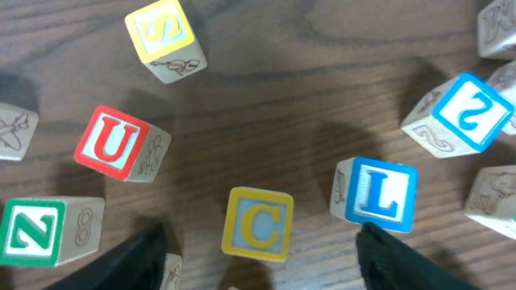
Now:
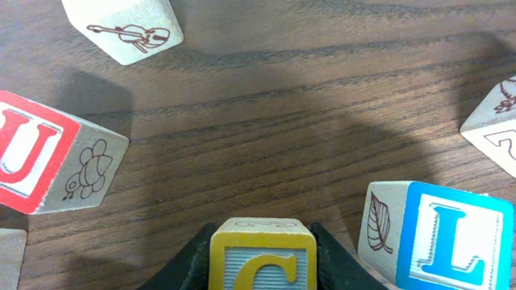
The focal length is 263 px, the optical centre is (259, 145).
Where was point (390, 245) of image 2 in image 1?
[344, 197]
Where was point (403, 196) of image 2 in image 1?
[350, 166]
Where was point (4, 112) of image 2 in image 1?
[103, 118]
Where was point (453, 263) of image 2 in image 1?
[379, 205]
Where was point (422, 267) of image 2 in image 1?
[361, 208]
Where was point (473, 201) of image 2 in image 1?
[392, 168]
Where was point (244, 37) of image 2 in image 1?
[250, 63]
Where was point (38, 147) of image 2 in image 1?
[125, 140]
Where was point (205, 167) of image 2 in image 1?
[224, 154]
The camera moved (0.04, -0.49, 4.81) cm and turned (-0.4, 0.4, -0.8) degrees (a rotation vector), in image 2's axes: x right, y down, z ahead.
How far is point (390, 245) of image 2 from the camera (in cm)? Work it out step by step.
In image 1: (344, 197)
Lens distortion: small
With the camera's turn undone = (344, 197) rotated by (0.4, -0.4, 0.8) degrees = (341, 196)
Shift in x = 341 − 390 = -49 px
Pixels from centre = 341 − 259 = 82 px
Depth = (focal length × move right − pixels from centre × move ahead) ÷ shift = (263 × 0.04 − 82 × 4.81) ÷ (-49) = (10.52 − 394.42) ÷ (-49) = -383.9 ÷ (-49) = 7.8 cm
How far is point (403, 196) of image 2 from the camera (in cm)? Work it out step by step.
In image 1: (350, 166)
Lens distortion: small
With the camera's turn undone = (350, 166) rotated by (0.4, -0.4, 0.8) degrees = (348, 165)
Shift in x = 348 − 403 = -55 px
Pixels from centre = 348 − 259 = 89 px
Depth = (focal length × move right − pixels from centre × move ahead) ÷ shift = (263 × 0.04 − 89 × 4.81) ÷ (-55) = (10.52 − 428.09) ÷ (-55) = -417.57 ÷ (-55) = 7.6 cm
